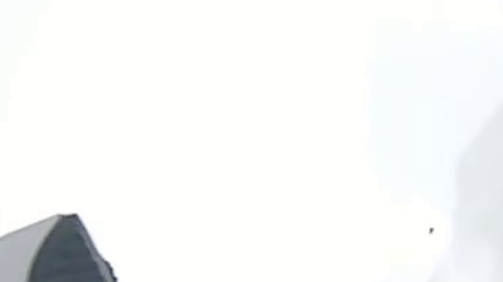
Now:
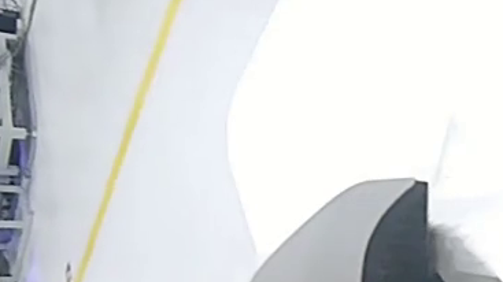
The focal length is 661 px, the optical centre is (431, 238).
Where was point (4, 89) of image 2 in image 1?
out of view
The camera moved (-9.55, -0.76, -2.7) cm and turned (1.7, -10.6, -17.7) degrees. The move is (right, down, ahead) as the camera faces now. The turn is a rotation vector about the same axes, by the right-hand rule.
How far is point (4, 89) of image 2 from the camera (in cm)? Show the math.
In image 1: out of view, so can't triangulate
Depth ≈ 425.7 cm
